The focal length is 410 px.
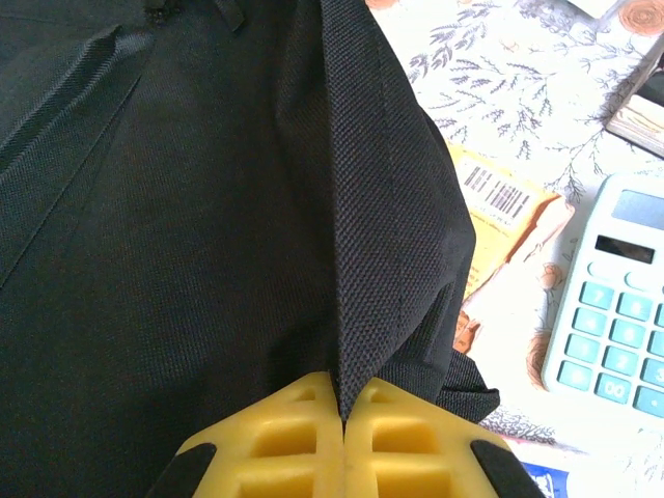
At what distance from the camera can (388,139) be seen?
101 mm

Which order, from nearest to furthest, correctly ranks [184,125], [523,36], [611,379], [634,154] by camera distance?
[184,125] → [611,379] → [634,154] → [523,36]

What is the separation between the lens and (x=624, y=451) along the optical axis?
24.1 cm

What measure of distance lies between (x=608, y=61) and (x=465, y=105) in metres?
0.117

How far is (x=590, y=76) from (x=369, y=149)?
310 mm

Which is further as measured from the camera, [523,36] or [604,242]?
[523,36]

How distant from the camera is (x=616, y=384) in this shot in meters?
0.241

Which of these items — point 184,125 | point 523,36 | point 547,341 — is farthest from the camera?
point 523,36

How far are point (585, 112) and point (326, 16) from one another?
28.0cm

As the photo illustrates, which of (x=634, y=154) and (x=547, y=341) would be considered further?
(x=634, y=154)

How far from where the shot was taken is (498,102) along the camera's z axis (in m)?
0.317

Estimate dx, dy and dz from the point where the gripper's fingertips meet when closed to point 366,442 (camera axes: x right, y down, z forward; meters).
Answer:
(0.003, -0.003, -0.029)

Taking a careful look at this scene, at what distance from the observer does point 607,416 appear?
24.5cm

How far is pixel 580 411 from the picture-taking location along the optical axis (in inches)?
9.84

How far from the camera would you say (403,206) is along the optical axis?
9.6cm

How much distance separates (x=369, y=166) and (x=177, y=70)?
0.193m

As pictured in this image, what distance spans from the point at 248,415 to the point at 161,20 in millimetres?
266

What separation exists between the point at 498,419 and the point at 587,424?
0.175 feet

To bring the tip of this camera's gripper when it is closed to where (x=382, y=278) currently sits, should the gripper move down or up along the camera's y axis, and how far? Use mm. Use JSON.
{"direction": "up", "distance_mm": 28}

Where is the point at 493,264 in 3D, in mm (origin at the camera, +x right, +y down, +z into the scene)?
(101, 9, 259)

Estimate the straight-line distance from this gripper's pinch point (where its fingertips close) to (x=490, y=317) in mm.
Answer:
206

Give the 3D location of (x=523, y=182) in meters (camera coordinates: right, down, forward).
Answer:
(0.127, -0.046, 0.272)

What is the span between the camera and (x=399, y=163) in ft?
0.328

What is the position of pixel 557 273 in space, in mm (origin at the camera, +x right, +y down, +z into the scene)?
(152, 16, 275)

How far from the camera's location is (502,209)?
269 millimetres

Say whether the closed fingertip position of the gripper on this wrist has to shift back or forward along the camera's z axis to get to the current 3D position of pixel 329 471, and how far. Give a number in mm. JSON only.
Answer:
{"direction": "back", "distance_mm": 36}

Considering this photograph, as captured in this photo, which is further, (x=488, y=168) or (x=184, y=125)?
(x=488, y=168)
